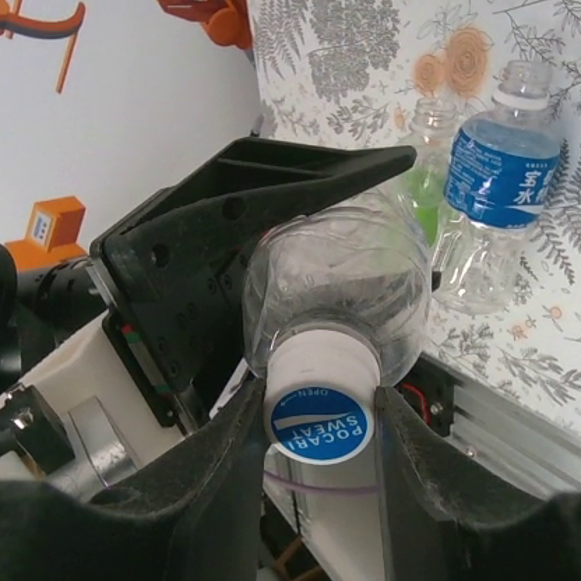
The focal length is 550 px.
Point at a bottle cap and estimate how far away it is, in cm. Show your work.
Pixel: (323, 373)
Edge pixels: (314, 464), (327, 330)
Apparent span = sqrt((327 - 314)^2 + (464 - 330)^2) = 135 px
Real span: about 3.5 cm
Depth = focal length * real span / apparent span = 550 * 3.5 / 135 = 14.3 cm
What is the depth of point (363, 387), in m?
0.135
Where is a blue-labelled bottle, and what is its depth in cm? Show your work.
Pixel: (503, 159)
Edge pixels: (448, 170), (544, 200)
Apparent span = sqrt((544 - 448)^2 + (200 - 170)^2) = 101 px
Real span: about 6.1 cm
Depth = focal length * real span / apparent span = 550 * 6.1 / 101 = 33.2 cm
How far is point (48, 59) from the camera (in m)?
0.619
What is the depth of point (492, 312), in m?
0.437
